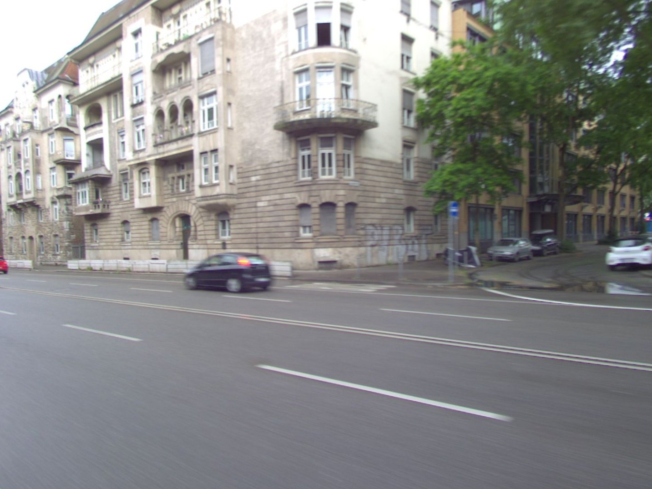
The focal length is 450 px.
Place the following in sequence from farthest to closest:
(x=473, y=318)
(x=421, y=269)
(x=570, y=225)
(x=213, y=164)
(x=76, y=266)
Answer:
(x=570, y=225) → (x=76, y=266) → (x=213, y=164) → (x=421, y=269) → (x=473, y=318)

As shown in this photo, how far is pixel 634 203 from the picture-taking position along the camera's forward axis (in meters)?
75.9

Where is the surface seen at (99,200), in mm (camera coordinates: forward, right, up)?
(38477, -19755, 3768)

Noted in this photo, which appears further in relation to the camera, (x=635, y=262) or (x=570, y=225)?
(x=570, y=225)

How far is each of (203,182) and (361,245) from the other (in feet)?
36.3

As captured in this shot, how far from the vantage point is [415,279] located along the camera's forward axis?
19290 mm

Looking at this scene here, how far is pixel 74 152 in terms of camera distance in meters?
44.1

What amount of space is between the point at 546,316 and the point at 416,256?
765 inches

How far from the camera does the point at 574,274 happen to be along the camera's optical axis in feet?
66.5

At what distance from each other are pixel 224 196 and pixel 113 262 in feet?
37.4

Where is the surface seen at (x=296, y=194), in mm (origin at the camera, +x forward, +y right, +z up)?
(24762, -1592, 2628)

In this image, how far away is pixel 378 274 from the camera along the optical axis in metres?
21.9

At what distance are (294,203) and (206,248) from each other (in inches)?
324

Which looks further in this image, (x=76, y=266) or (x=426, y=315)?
(x=76, y=266)

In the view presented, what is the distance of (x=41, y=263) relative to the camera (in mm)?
46889

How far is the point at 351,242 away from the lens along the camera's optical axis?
24827 mm

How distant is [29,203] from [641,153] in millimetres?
65624

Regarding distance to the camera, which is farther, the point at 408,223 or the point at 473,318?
the point at 408,223

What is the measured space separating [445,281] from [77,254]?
39171mm

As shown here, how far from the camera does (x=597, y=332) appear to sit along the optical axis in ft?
26.4

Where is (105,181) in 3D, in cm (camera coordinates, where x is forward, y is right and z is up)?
(3795, -1897, 531)

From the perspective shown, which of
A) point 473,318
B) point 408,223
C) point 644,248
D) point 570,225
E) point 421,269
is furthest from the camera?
point 570,225

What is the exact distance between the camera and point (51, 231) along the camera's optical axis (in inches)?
1772
